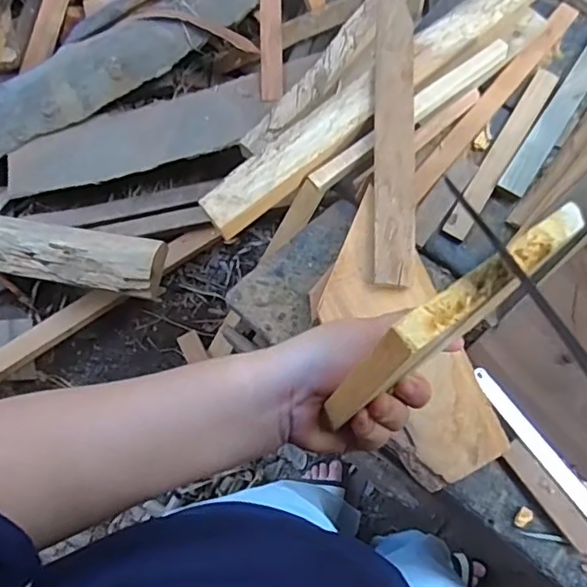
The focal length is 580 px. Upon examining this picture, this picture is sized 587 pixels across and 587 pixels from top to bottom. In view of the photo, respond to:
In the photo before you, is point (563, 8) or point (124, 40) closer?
point (563, 8)

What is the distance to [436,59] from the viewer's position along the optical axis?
755mm

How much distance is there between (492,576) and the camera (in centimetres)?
118.5

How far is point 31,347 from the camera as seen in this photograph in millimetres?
1291

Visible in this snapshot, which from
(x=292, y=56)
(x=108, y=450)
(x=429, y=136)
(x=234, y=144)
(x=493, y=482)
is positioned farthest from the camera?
(x=292, y=56)

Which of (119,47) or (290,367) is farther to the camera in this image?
(119,47)

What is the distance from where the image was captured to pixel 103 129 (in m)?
1.329

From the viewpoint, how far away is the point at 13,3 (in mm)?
1436

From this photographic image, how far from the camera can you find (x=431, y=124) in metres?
0.748

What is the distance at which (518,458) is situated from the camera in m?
0.647

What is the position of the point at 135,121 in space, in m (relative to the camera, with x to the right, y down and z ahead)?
(-0.359, -0.392, 1.333)

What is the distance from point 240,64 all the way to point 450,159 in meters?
0.833

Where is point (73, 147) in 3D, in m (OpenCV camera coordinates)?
(-0.497, -0.330, 1.331)

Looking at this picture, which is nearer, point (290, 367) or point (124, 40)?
point (290, 367)

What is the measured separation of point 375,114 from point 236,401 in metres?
0.510

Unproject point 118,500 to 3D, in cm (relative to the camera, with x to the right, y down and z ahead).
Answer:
(-9.9, 11.8, 33.2)

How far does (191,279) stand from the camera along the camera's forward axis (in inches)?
53.27

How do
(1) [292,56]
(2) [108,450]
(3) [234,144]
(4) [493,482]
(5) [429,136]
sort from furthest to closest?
(1) [292,56] > (3) [234,144] > (5) [429,136] > (4) [493,482] > (2) [108,450]

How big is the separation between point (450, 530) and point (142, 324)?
81.7 cm

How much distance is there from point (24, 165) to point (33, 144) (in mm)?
51

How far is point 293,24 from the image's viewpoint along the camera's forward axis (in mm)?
1361

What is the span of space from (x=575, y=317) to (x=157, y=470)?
1.492ft

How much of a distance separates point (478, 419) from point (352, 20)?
986 mm
